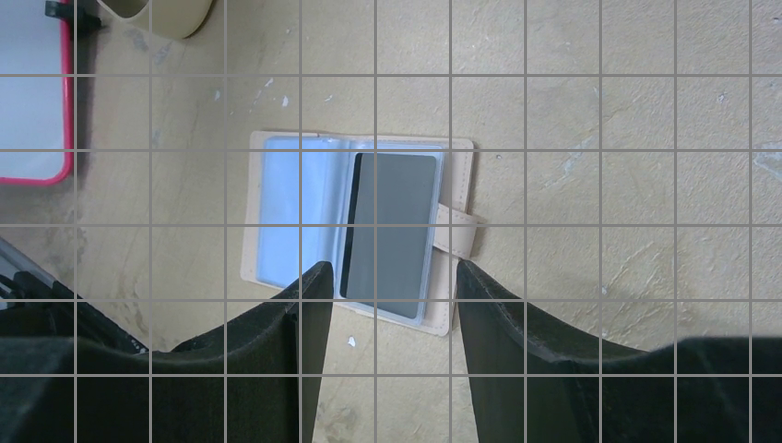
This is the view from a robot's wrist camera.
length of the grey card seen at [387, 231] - 8.6 centimetres.
